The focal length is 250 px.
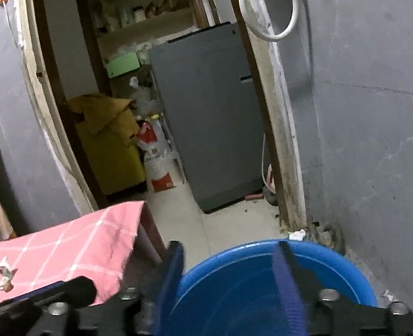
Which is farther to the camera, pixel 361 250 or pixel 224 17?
pixel 224 17

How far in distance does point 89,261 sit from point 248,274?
0.23 metres

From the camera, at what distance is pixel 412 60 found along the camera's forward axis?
0.974 feet

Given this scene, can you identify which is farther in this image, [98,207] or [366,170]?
[98,207]

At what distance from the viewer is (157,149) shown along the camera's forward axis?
1626 millimetres

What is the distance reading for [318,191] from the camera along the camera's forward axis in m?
0.85

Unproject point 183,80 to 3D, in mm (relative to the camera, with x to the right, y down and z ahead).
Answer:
(-105, -374, 1009)

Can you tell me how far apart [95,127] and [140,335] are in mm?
1657

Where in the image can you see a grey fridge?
(207,109)

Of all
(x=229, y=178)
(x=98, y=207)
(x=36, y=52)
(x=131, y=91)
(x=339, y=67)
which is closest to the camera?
(x=339, y=67)

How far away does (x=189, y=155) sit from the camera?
111.3 centimetres

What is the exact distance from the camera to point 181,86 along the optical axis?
1016 mm

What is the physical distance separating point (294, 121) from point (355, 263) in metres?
0.53

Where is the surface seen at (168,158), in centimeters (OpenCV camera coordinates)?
(-26.2, -6.7, 167.0)

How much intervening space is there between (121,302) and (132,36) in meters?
2.04

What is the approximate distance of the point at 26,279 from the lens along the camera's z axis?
0.28m

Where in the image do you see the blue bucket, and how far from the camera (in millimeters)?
(347, 277), 231 millimeters

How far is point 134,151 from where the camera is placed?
5.403 ft

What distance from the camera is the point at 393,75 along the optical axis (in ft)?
1.19
